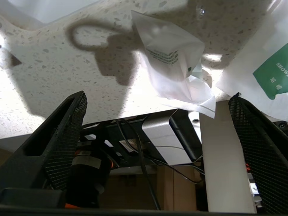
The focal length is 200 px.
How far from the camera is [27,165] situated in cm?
6.7

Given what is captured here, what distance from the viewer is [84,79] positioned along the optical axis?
18.3 centimetres

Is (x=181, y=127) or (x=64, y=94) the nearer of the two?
(x=64, y=94)

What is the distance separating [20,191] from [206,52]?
0.455 ft

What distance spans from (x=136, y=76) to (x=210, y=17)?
0.08 metres

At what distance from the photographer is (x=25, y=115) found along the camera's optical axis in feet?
0.83

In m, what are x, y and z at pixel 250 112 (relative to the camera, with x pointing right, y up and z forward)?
(0.054, -0.002, 0.099)

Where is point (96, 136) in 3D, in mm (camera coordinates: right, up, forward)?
(-99, -59, 410)

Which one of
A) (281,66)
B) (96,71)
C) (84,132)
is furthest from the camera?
(84,132)

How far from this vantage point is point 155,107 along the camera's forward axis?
219 millimetres

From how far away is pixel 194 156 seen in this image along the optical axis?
401mm

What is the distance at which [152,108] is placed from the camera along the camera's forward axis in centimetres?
22.1

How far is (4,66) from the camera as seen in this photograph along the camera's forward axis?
6.83 inches

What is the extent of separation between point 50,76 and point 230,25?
156mm

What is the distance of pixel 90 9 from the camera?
0.438ft

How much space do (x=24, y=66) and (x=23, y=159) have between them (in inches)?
5.21

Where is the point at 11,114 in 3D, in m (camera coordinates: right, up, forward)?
(-0.174, -0.008, 0.254)

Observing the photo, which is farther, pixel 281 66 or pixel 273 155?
pixel 281 66

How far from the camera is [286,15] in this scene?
110 millimetres

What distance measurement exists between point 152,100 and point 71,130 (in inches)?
4.81

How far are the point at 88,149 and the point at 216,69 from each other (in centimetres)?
33.7

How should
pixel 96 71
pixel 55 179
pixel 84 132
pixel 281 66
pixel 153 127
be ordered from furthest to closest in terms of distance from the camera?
pixel 84 132 > pixel 153 127 > pixel 96 71 > pixel 281 66 > pixel 55 179

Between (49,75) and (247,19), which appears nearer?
(247,19)
